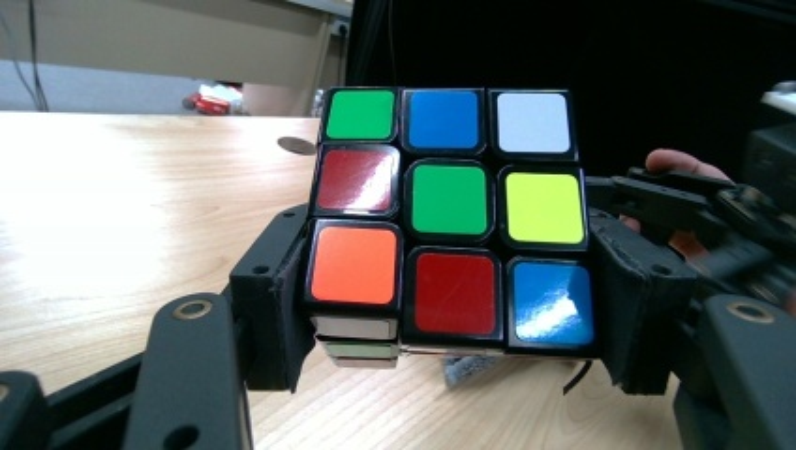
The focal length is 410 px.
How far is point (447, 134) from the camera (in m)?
0.094
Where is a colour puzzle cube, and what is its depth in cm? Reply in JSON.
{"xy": [449, 220], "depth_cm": 8.8}
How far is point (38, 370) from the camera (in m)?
0.181
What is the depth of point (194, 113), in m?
1.965
